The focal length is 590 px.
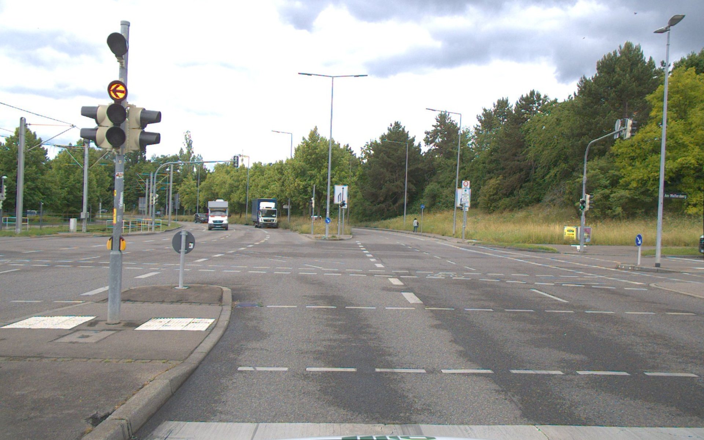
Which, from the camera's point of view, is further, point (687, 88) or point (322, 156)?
point (322, 156)

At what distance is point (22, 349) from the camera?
643 cm

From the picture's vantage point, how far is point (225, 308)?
9570 mm

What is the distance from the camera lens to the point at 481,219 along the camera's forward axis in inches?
2565

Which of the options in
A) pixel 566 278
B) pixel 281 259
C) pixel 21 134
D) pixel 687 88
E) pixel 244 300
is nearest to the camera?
pixel 244 300

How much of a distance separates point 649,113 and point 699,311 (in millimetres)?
45734

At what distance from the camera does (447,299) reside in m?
11.4

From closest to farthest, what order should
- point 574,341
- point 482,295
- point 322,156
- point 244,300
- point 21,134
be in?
point 574,341
point 244,300
point 482,295
point 322,156
point 21,134

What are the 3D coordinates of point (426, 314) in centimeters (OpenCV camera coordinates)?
(112, 150, 957)

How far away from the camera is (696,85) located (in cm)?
4817

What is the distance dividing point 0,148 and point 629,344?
2942 inches

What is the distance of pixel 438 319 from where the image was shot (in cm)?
904

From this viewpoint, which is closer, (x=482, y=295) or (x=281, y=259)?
(x=482, y=295)

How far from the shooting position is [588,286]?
45.9 feet

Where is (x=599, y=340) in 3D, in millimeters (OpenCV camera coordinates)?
(3146, 1539, 7706)

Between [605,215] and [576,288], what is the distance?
1595 inches

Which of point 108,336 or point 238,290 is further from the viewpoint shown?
point 238,290

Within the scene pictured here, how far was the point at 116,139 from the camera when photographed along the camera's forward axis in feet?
24.9

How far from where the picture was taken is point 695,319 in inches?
376

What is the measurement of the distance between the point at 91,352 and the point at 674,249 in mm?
33407

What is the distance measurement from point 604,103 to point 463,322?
2106 inches

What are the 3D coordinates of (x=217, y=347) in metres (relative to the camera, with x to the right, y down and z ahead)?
(-1.63, 1.45, 6.90)

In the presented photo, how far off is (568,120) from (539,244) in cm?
3307
